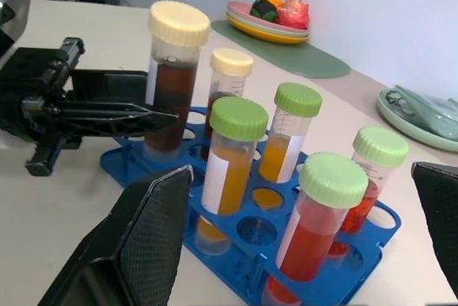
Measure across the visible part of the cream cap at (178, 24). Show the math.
Actual span ≈ 3.7 cm
Opposite edges: (149, 19), (208, 29)
Apparent span = √((208 - 149)² + (29 - 19)²) = 60 px
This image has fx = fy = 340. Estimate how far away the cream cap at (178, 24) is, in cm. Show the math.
Depth = focal length · actual span / apparent span = 340 · 3.7 / 60 = 21.0 cm
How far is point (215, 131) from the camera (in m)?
0.21
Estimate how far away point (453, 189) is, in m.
0.08
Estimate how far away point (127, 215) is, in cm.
7.0
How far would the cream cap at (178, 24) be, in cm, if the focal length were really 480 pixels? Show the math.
Depth = focal length · actual span / apparent span = 480 · 3.7 / 60 = 29.6 cm
